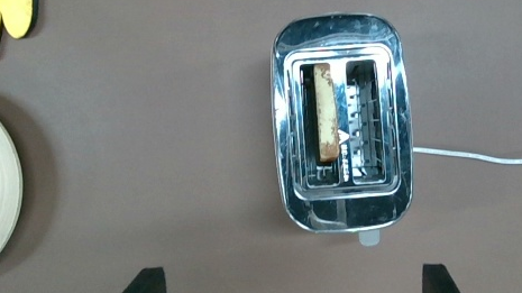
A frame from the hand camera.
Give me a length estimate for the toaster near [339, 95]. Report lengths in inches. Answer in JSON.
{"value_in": 9.7}
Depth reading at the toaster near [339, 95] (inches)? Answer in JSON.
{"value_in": 19.4}
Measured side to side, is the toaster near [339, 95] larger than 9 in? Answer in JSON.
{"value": false}
